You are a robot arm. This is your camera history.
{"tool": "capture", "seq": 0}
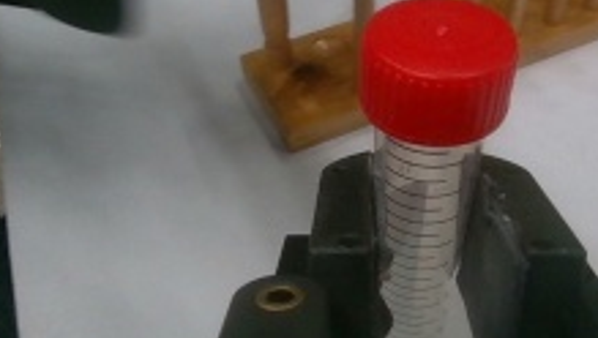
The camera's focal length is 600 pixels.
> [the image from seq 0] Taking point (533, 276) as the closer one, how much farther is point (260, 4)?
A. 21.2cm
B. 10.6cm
A. 21.2cm
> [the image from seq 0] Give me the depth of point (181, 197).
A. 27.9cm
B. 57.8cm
A. 27.9cm
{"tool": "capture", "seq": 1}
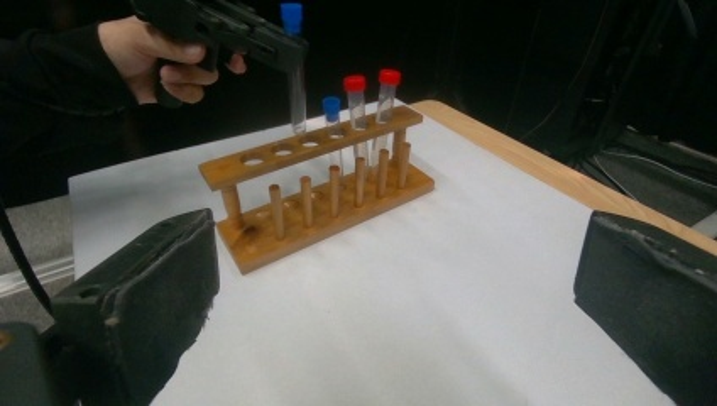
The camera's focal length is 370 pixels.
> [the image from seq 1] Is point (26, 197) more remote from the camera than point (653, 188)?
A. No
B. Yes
A. No
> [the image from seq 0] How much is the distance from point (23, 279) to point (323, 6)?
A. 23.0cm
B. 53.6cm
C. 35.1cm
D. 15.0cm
A. 23.0cm
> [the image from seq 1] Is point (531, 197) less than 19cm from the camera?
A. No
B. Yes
A. No
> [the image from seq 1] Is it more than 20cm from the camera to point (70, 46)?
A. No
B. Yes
B. Yes
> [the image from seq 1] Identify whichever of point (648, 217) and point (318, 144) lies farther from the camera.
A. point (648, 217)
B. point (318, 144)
A. point (648, 217)
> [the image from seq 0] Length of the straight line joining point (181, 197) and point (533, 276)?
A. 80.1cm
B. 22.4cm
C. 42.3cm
B. 22.4cm
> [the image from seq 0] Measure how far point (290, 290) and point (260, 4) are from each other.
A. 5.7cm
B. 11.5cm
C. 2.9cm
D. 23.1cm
D. 23.1cm
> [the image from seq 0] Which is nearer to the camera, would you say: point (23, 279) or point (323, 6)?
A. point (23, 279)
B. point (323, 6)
A. point (23, 279)
